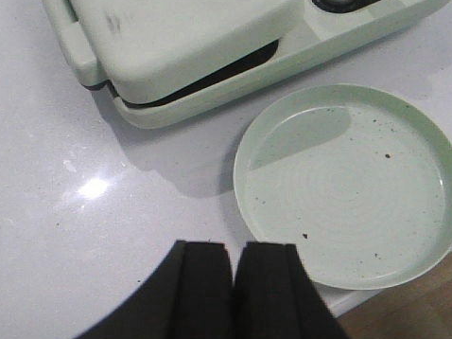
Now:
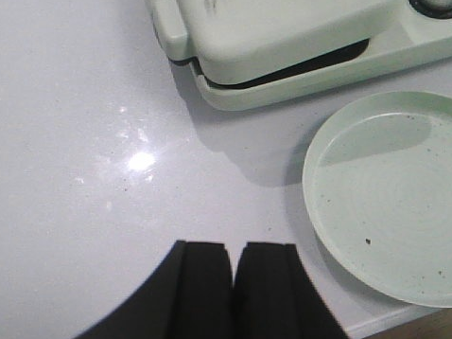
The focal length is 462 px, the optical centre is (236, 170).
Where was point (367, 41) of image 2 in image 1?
[276, 42]
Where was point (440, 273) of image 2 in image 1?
[376, 255]
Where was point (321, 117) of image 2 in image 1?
[247, 122]
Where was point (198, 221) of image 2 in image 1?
[136, 243]
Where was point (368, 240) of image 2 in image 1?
[305, 235]
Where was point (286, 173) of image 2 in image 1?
[219, 182]
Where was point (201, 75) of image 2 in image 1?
[118, 97]
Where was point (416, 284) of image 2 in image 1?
[355, 270]
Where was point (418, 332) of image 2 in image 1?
[386, 312]
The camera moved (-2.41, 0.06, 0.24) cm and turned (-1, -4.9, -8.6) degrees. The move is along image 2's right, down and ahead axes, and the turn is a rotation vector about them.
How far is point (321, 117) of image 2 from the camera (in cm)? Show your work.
Same point in image 1: (247, 122)
Lens distortion: small
Corrected for the turn = (247, 122) rotated by (1, 4.9, 8.6) degrees = (294, 119)
Shift in x = 294 - 321 = -27 px
Pixels from centre = 294 - 236 = 58 px
Depth = (focal length × move right - pixels from centre × move ahead) / shift = (462 × (-2.41) - 58 × 0.24) / (-27) = (-1113.42 - 13.92) / (-27) = -1127.34 / (-27) = 41.8 cm
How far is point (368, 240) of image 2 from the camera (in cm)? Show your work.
Same point in image 1: (305, 235)
Lens distortion: small
Corrected for the turn = (305, 235) rotated by (1, 4.9, 8.6) degrees = (336, 240)
Shift in x = 336 - 368 = -32 px
Pixels from centre = 336 - 236 = 100 px
Depth = (focal length × move right - pixels from centre × move ahead) / shift = (462 × (-2.41) - 100 × 0.24) / (-32) = (-1113.42 - 24) / (-32) = -1137.42 / (-32) = 35.5 cm
